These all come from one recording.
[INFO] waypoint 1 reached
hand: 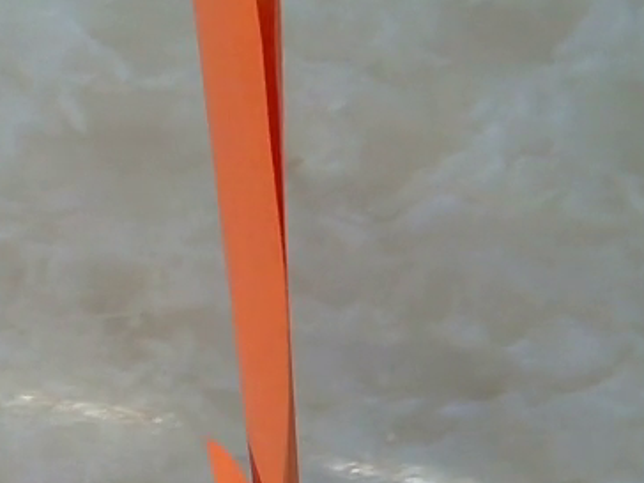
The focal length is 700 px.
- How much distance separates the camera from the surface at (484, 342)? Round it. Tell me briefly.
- The depth is 28 cm.
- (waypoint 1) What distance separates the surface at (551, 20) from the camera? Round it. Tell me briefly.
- I'd estimate 31 cm.
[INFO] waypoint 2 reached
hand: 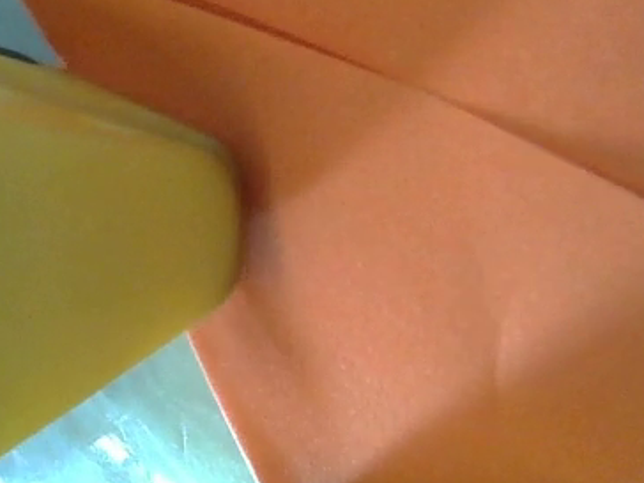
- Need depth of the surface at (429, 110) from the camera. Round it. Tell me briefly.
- 6 cm or so.
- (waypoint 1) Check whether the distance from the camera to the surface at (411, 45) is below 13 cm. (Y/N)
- N.
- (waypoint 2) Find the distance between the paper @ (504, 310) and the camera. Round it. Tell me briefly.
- 6 cm, roughly.
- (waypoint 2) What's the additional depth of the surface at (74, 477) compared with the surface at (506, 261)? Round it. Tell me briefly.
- The gap is 7 cm.
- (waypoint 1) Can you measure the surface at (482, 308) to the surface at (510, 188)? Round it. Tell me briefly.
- 5 cm
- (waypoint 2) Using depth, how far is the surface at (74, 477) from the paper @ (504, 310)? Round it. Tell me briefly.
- Looks like 11 cm.
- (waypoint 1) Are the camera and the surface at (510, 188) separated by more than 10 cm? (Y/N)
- Y.
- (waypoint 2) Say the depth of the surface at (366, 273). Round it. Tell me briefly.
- Estimated at 7 cm.
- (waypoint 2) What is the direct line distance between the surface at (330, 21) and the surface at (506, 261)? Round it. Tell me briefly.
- ~3 cm
